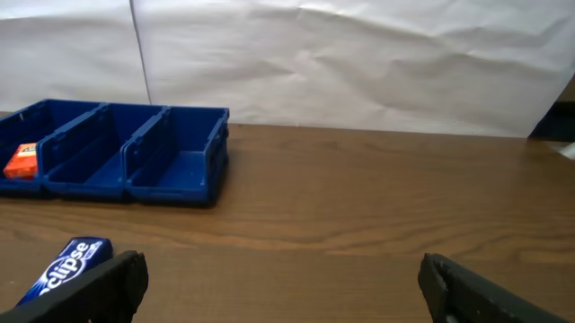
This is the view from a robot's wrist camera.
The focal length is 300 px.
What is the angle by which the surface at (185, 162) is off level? 0°
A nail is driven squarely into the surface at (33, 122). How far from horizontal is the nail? 2°
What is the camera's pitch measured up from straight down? 60°
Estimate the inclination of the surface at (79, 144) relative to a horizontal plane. 89°
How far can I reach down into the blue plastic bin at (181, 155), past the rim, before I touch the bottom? 7.9 cm
